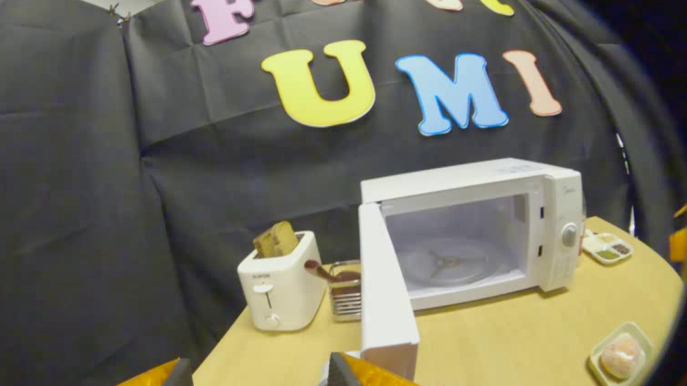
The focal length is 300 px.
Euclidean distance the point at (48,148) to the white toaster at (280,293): 73.8 cm
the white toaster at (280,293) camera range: 52.1 cm
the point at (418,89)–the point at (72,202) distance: 109.9 cm
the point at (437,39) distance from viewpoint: 90.1 cm
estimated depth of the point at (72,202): 51.1 cm
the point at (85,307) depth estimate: 46.3 cm
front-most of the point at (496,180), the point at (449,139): the point at (496,180)
